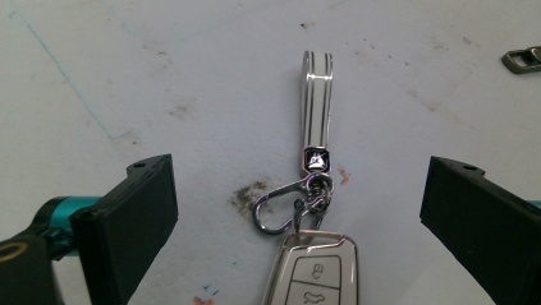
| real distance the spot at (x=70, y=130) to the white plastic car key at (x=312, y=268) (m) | 0.159 |
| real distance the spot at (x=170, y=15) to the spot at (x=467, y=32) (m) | 0.263 |
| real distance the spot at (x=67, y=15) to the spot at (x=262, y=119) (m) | 0.177 |
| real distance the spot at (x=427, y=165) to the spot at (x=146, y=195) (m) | 0.166 |
